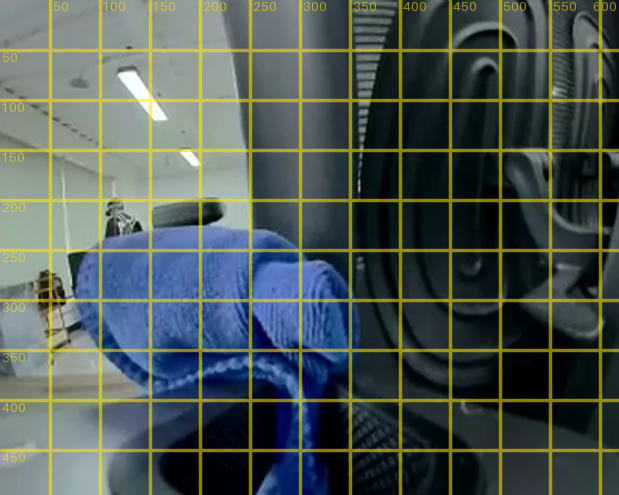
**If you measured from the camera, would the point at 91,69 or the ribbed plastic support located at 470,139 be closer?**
The ribbed plastic support located at 470,139

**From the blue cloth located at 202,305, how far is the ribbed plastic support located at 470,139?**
15.2 centimetres

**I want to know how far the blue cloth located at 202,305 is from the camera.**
8.4 centimetres

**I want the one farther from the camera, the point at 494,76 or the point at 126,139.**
The point at 126,139

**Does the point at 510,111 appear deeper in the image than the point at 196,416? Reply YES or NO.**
YES

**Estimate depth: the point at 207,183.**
522.3 centimetres

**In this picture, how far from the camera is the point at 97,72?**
225.8 centimetres

